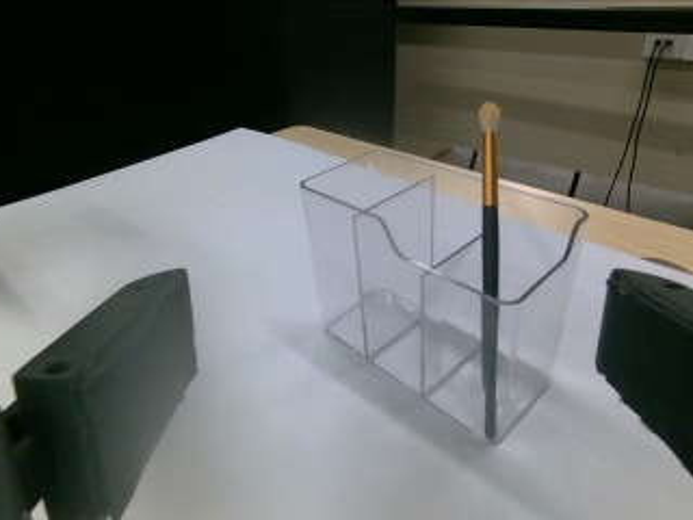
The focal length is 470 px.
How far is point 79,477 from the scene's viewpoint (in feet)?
0.199

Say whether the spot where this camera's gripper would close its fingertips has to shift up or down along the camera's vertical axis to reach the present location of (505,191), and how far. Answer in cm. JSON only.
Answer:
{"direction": "up", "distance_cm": 3.9}

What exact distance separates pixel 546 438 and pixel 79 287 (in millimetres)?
340

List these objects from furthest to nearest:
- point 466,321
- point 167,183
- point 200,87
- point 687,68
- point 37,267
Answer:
1. point 687,68
2. point 200,87
3. point 167,183
4. point 37,267
5. point 466,321

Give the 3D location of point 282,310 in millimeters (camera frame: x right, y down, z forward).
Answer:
(-43, 34, 319)

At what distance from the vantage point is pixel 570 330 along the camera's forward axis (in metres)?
0.276

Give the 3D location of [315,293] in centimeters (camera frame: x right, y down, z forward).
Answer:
(-2.2, 2.3, 33.1)

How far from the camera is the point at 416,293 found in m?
0.207

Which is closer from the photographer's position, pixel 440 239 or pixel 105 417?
pixel 105 417

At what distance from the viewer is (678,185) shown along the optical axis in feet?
4.124

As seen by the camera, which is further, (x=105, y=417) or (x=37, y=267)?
(x=37, y=267)

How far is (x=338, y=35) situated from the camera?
121.5 centimetres

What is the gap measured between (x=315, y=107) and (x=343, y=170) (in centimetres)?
104.4

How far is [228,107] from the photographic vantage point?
1.089 m

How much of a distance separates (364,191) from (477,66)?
1441 millimetres

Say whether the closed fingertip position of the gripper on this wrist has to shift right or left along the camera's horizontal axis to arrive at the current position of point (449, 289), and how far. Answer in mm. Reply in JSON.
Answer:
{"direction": "right", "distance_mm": 31}

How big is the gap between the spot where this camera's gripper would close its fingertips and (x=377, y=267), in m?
0.109

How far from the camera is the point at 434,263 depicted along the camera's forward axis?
0.911ft

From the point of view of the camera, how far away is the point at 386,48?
4.435 feet

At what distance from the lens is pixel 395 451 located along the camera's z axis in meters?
0.221

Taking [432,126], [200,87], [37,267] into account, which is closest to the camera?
[37,267]

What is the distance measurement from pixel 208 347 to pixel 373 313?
0.115 meters

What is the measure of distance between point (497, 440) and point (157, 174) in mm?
480

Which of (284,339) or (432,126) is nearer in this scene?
(284,339)

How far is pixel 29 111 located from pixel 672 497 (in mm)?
994

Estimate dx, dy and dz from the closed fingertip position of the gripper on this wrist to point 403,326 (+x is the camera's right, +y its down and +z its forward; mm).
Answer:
(17, 25, 114)

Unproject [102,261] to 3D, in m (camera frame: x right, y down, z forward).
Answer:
(-0.203, 0.001, 0.395)
